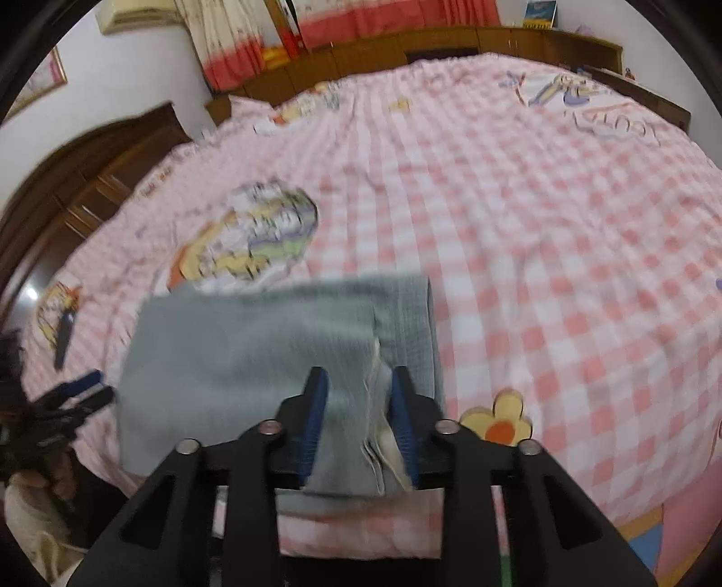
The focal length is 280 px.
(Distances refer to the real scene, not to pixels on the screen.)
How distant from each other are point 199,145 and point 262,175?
859 millimetres

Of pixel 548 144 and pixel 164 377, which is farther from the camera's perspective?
pixel 548 144

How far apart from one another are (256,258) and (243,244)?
0.044 meters

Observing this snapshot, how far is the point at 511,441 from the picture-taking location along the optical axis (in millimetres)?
126

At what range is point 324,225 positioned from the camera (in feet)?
1.000

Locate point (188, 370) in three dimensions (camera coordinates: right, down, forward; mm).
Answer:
(-155, 60, 208)

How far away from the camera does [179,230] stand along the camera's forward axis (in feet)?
1.534

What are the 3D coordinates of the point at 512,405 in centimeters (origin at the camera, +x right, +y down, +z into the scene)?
(8.7, 5.9, 13.5)

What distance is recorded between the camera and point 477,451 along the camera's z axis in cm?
6.6

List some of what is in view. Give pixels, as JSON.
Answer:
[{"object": "wooden headboard", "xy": [90, 181]}]

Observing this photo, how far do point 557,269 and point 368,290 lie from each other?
14.8 cm

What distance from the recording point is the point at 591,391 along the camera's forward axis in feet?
0.389

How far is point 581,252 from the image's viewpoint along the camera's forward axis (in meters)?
0.174

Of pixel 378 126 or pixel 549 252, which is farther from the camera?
pixel 378 126

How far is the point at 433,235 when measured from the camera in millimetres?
230

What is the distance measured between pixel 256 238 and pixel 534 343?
31.1 centimetres

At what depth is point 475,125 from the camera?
1.091 feet

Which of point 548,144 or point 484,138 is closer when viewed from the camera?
point 548,144
